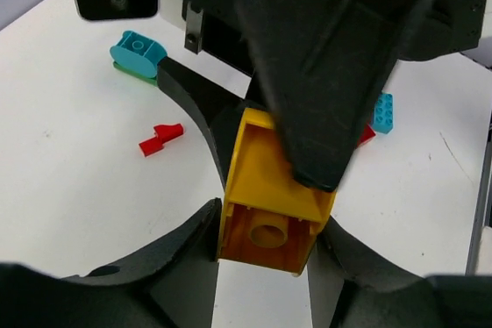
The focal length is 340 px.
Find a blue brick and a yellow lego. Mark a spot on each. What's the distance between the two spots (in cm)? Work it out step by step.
Blue brick: at (382, 113), depth ≈ 51.8 cm
Yellow lego: at (271, 208), depth ≈ 10.8 cm
Difference in the image plane ≈ 18.5 cm
Depth difference = 51.8 − 10.8 = 41.0 cm
Total distance = √(difference in the image plane² + depth difference²) = √(18.5² + 41.0²) = 45.0 cm
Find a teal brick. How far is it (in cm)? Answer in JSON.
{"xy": [137, 50], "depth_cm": 42.5}
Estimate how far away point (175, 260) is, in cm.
8.3
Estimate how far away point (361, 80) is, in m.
0.108
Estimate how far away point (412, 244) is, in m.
0.458
